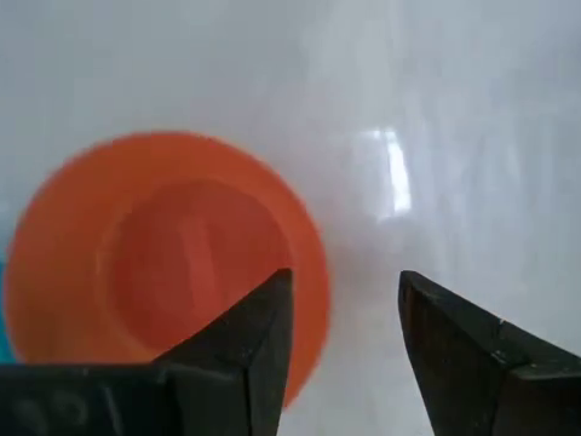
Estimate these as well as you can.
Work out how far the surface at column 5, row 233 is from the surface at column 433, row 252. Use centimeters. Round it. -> approximately 21 centimeters
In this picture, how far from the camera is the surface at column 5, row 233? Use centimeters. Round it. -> approximately 19 centimeters
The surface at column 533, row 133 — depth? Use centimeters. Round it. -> approximately 19 centimeters
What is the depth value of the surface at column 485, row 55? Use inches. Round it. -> approximately 7 inches
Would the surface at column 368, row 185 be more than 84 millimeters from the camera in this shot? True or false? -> true
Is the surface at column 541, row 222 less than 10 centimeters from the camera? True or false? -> false
